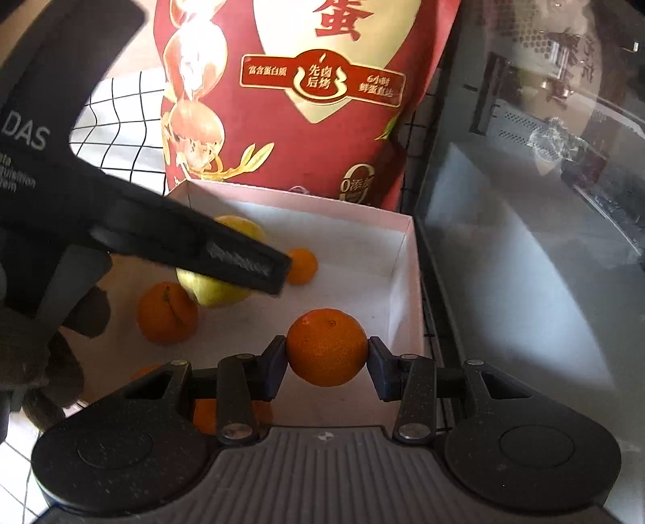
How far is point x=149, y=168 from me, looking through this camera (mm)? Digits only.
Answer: 307
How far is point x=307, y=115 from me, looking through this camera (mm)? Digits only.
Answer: 195
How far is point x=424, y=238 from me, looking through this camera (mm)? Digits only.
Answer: 258
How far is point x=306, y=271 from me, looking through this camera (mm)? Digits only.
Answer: 242
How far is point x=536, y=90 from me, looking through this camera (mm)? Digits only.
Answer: 157
